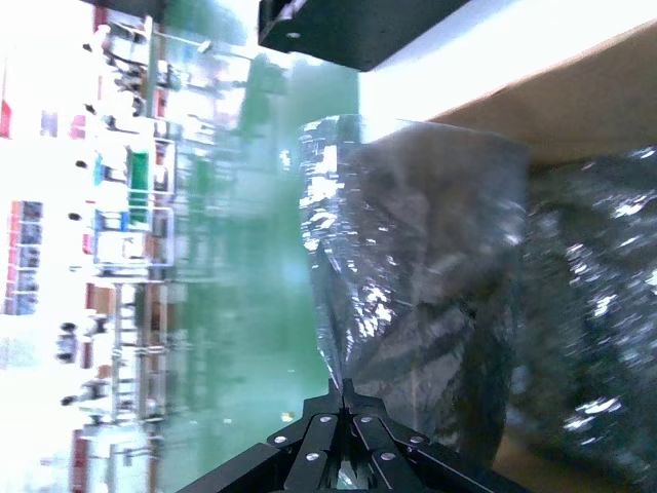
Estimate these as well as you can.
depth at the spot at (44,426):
6.14 meters.
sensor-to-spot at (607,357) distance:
0.28 meters.
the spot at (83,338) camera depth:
6.40 meters.
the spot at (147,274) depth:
6.15 meters.
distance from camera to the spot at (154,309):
5.83 meters.
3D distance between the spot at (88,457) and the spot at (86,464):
0.11 meters.
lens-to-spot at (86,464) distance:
5.99 meters.
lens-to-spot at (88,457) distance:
5.99 meters.
